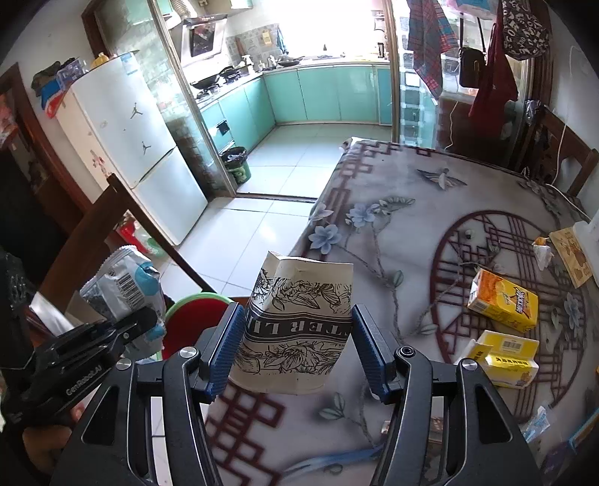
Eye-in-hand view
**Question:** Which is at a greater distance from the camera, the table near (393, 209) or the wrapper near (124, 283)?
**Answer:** The table.

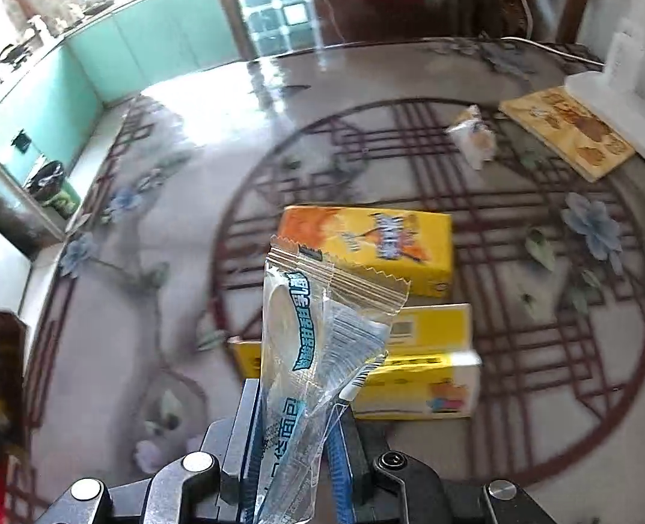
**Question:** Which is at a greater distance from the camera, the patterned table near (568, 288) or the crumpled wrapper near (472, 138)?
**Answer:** The crumpled wrapper.

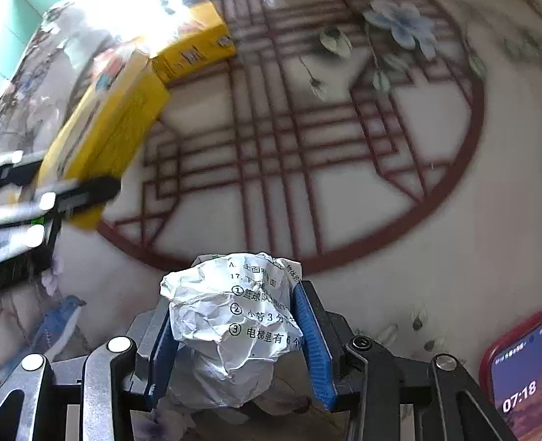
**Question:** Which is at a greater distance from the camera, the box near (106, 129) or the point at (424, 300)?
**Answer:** The point at (424, 300).

